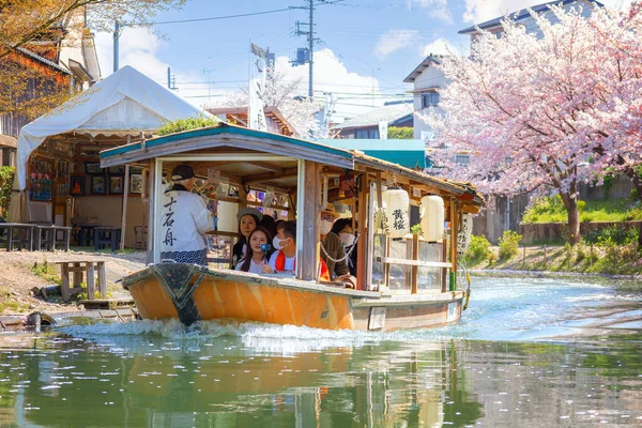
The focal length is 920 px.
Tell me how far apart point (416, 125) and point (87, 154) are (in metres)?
34.8

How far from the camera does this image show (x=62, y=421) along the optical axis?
5.67 meters

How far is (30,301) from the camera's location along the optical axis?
516 inches

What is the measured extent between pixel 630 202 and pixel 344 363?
26.4m

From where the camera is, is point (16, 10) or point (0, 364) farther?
point (16, 10)

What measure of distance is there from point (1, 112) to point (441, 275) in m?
7.09

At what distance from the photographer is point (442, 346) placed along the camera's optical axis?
10898mm

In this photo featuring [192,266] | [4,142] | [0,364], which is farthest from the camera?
[4,142]

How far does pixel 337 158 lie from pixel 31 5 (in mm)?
4831

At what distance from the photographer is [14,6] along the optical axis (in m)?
12.3

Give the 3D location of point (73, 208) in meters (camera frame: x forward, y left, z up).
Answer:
(24.50, 6.56, 0.16)

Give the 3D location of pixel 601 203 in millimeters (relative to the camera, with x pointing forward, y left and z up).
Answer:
(34000, -10324, 374)

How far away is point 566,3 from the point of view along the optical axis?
149 ft

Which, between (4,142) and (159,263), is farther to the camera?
(4,142)

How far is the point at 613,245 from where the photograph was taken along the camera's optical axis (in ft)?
93.4

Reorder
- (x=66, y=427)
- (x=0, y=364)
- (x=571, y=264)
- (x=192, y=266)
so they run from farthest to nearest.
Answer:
1. (x=571, y=264)
2. (x=192, y=266)
3. (x=0, y=364)
4. (x=66, y=427)

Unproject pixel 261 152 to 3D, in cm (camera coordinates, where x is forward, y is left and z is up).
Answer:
(1105, 71, 74)

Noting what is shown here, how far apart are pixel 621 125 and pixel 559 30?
5947 mm

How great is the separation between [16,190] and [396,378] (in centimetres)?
1610

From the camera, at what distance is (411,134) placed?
58719 mm

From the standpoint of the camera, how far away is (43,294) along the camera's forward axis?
1351 cm

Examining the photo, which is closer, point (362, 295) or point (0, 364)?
point (0, 364)

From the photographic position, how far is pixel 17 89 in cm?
1381
